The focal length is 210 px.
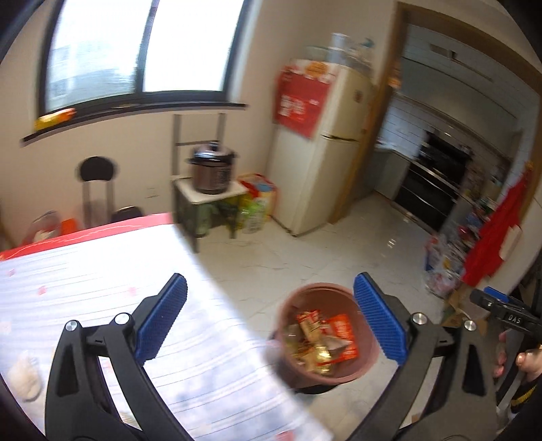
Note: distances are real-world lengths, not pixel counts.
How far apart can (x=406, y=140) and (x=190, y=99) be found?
10.501 ft

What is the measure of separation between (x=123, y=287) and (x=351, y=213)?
2338 millimetres

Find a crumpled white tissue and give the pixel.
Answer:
[24,377]

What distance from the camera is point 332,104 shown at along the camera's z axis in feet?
3.746

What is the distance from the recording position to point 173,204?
4.930ft

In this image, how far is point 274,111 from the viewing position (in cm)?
159.9

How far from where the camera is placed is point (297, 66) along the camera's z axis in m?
1.226

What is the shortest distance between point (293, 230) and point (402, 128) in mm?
2731

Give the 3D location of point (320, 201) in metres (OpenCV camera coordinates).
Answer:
(0.401, -0.128, 1.664)

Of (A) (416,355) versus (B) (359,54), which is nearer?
(A) (416,355)

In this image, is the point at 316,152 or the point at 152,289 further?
the point at 316,152

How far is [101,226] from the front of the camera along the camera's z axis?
0.435m

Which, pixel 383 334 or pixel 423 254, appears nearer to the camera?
pixel 383 334

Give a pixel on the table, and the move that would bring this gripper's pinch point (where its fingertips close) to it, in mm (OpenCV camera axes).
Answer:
(102,271), offset (-373, 86, 206)

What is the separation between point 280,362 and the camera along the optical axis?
1.101ft

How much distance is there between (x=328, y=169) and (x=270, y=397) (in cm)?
144.5

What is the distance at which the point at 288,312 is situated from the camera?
1.457 feet

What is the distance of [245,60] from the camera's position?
1.165 m

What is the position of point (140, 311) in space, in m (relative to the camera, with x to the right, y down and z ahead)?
(-0.055, 0.039, 0.068)
